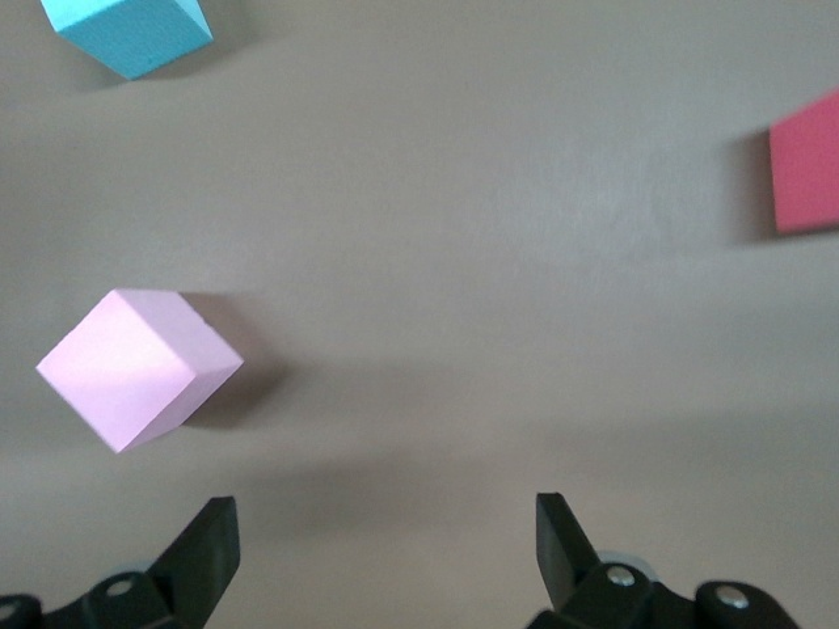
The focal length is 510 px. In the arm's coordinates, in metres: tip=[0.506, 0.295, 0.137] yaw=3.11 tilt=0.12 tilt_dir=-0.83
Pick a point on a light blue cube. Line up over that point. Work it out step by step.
Light blue cube: pixel (135, 36)
Going straight down, the gripper lands at: (423, 409)
Error right in the picture ≈ -0.152 m
Error up in the picture ≈ 0.212 m
Picture right, in the arm's axes = (cos(yaw), sin(yaw)) = (cos(3.11), sin(3.11)) = (-1.000, 0.032)
Picture up, in the arm's axes = (-sin(yaw), cos(yaw)) = (-0.032, -1.000)
Move = error right · picture right + error up · picture up = -0.152 · (-1.000, 0.032) + 0.212 · (-0.032, -1.000) = (0.145, -0.217) m
Target = tip + move = (0.506, 0.295) + (0.145, -0.217) = (0.651, 0.078) m
Distance to move = √(0.145² + (-0.217)²) = 0.261 m
Lined up already (within 0.02 m)? 0.261 ≥ 0.02, so no
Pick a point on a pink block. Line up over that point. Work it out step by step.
Pink block: pixel (140, 361)
Going straight down, the gripper lands at: (423, 409)
Error right in the picture ≈ -0.136 m
Error up in the picture ≈ 0.037 m
Picture right, in the arm's axes = (cos(yaw), sin(yaw)) = (cos(3.11), sin(3.11)) = (-1.000, 0.032)
Picture up, in the arm's axes = (-sin(yaw), cos(yaw)) = (-0.032, -1.000)
Move = error right · picture right + error up · picture up = -0.136 · (-1.000, 0.032) + 0.037 · (-0.032, -1.000) = (0.135, -0.041) m
Target = tip + move = (0.506, 0.295) + (0.135, -0.041) = (0.641, 0.254) m
Distance to move = √(0.135² + (-0.041)²) = 0.141 m
Lined up already (within 0.02 m)? 0.141 ≥ 0.02, so no
